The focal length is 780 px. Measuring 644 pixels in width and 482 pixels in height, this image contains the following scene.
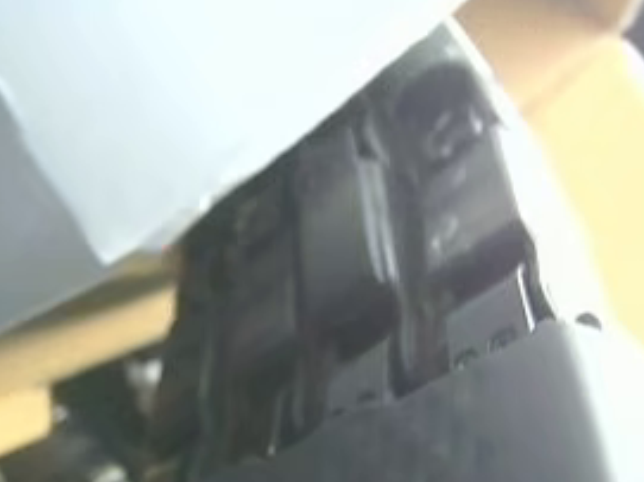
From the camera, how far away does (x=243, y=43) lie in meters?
0.141

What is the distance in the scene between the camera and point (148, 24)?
14.5 centimetres

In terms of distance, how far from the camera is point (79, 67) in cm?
14.8

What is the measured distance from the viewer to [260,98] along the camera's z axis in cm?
13.9

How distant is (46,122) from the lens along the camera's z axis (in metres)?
0.149

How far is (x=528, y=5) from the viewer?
32.1cm

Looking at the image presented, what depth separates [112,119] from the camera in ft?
0.479

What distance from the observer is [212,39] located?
0.142 meters

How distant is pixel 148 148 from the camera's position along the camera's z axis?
0.472 ft
